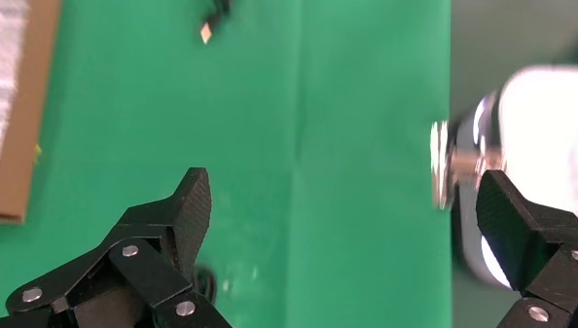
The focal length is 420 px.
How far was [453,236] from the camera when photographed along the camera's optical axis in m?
0.385

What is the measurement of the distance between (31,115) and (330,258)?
297 mm

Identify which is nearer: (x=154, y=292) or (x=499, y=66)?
(x=154, y=292)

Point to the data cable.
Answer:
(205, 286)

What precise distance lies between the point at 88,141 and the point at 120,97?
1.96 inches

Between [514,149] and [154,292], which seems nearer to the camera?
[154,292]

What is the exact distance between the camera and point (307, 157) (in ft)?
1.310

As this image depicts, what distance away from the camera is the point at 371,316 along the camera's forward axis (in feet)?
1.212

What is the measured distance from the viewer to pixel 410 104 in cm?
40.9

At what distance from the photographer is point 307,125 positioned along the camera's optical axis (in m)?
0.405

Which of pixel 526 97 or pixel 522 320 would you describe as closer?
pixel 522 320

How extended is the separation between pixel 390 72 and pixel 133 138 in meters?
0.255

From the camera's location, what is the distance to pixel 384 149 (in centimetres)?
40.0

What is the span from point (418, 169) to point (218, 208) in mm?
190

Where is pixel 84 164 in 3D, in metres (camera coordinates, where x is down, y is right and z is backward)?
(0.001, -0.186, -0.400)

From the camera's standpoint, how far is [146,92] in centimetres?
41.4

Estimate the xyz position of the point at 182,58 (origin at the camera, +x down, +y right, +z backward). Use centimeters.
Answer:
(-10.3, -10.3, -42.0)

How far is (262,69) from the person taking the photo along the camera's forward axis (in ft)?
1.370
